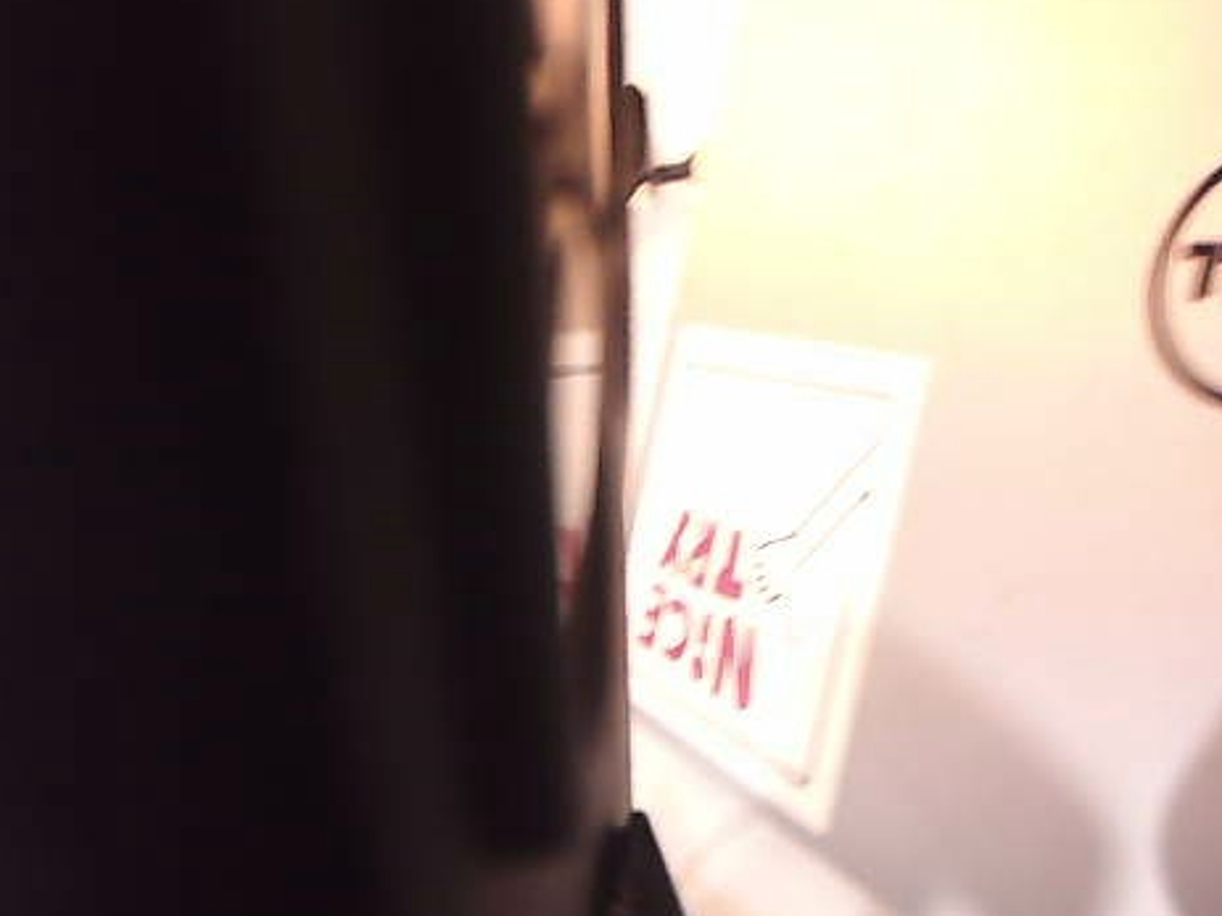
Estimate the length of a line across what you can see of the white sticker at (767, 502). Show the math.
True span: about 9.1 cm
Endpoints: (712, 759), (803, 341)
Span in pixels = sqrt((803 - 712)^2 + (759 - 341)^2) = 428 px
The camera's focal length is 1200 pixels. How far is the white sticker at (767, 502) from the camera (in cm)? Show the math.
Depth = focal length * true span / span in pixels = 1200 * 9.1 / 428 = 25.5 cm
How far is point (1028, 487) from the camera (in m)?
0.198
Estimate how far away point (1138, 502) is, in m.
0.179
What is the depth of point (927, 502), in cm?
21.6
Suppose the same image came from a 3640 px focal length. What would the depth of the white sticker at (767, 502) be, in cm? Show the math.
Depth = focal length * true span / span in pixels = 3640 * 9.1 / 428 = 77.4 cm
